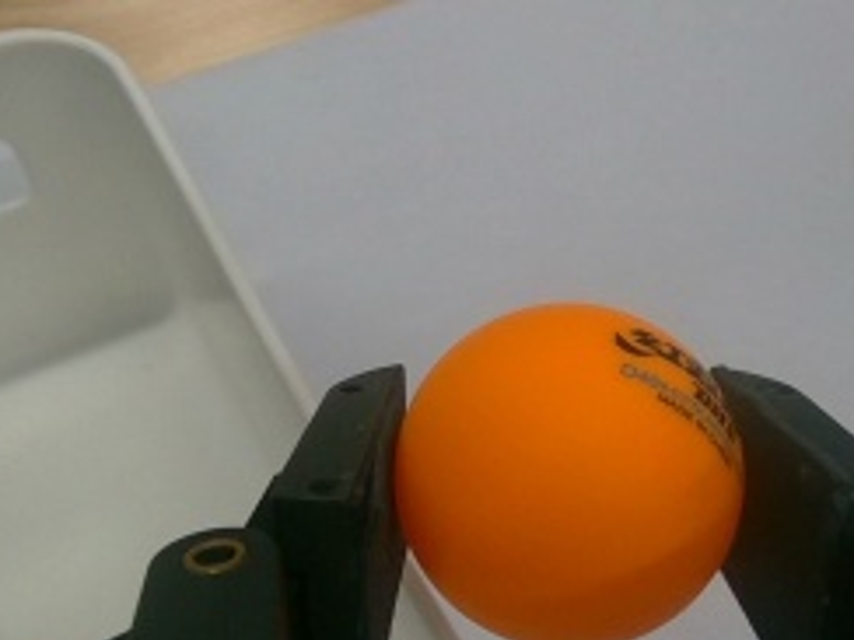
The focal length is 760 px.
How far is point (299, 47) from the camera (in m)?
0.314
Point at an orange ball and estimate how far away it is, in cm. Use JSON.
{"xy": [568, 449], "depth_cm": 8.1}
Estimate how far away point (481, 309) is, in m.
0.265
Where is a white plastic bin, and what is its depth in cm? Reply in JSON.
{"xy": [22, 407], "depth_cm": 23.4}
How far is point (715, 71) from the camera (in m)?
0.328
